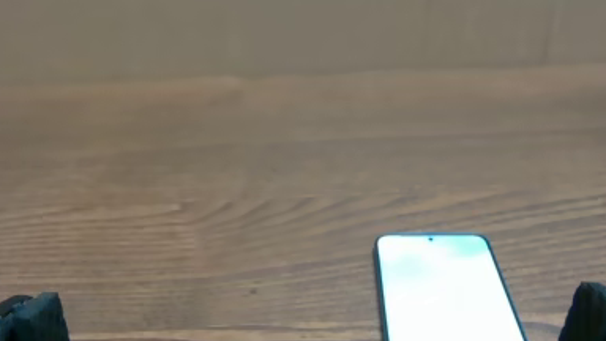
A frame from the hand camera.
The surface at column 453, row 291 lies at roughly 32 cm from the camera.
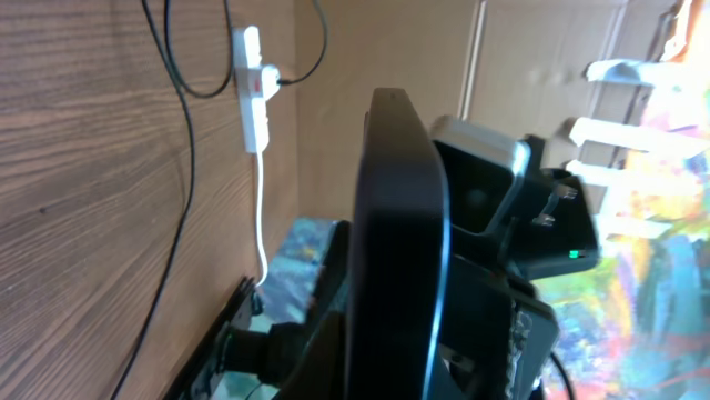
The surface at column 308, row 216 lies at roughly 111 cm from the camera.
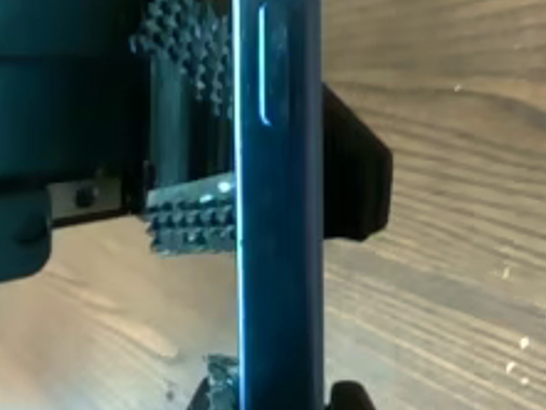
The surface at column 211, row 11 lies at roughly 16 cm from the camera.
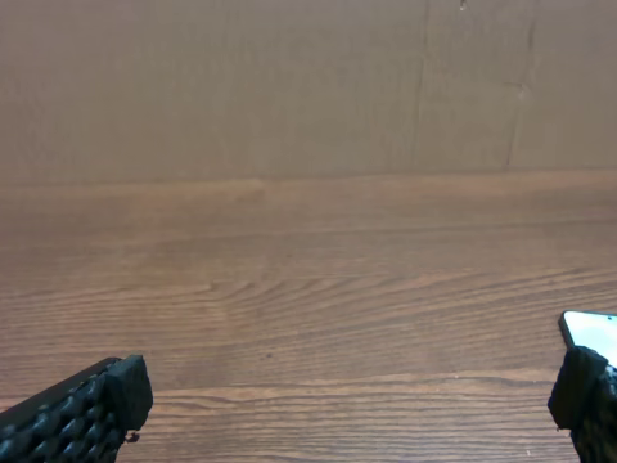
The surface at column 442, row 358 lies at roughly 31 cm from the camera.
